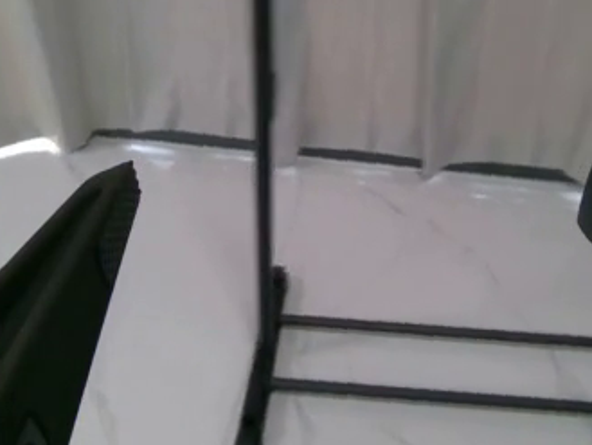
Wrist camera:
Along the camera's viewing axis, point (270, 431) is 0.9 meters out.
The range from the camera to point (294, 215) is 1.4 meters.
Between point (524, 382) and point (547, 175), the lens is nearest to point (524, 382).
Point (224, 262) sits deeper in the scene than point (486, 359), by 0.2 meters.
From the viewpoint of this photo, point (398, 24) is 1.4 meters away.
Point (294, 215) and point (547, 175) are 0.7 meters apart.
